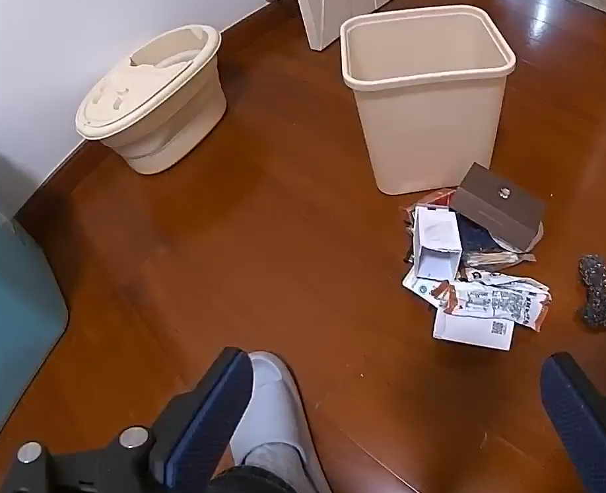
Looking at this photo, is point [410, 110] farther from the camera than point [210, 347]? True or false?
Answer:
false
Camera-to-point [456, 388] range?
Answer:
505 millimeters
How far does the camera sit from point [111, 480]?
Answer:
69 millimeters
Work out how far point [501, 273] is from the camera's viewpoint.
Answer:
563 millimeters
